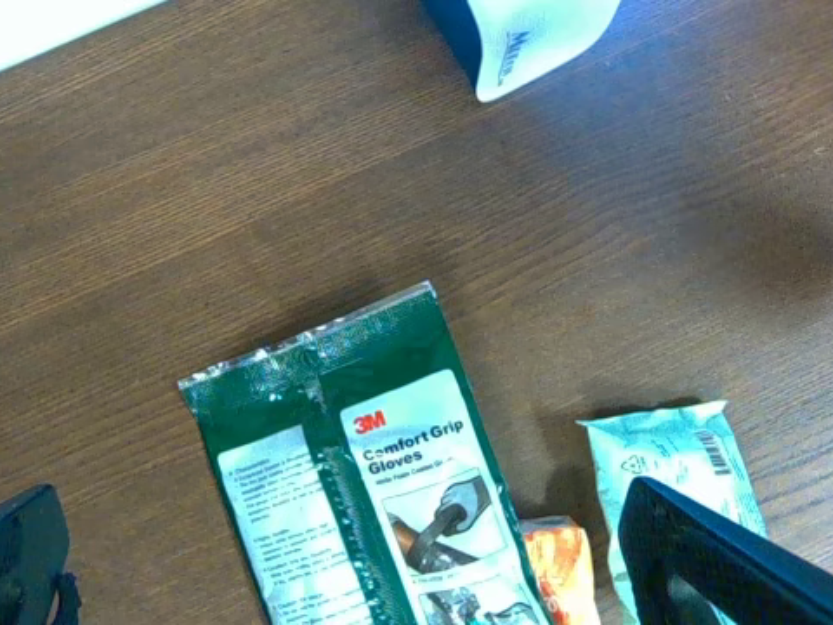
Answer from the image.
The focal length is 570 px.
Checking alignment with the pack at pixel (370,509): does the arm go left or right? It's right for the pack at pixel (370,509).
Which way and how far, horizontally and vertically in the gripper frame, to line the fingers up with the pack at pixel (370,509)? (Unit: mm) Go 12 mm to the right and 132 mm down.
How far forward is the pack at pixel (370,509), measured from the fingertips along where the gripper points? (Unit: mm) Something like 131 mm.
